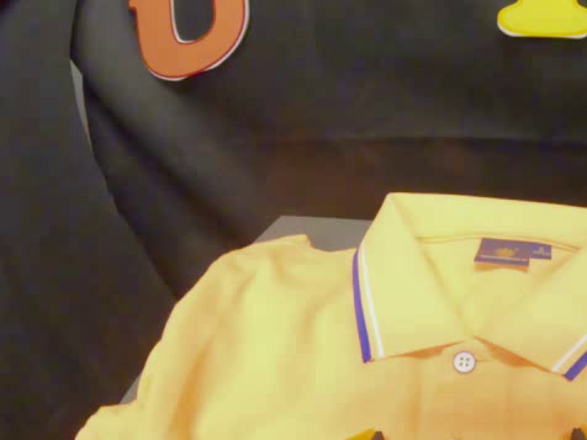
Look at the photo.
Measured from the camera, pixel column 262, row 223 is 780 millimetres away.
Seen from the camera, pixel column 363, row 5 lies further off than pixel column 537, row 42 by about 88 millimetres.
A string stretched from pixel column 537, row 162 to pixel column 201, row 99 would measure 584 millimetres.
Seen from the camera, pixel column 412, row 164 lies further off than pixel column 408, row 0 by about 127 millimetres.
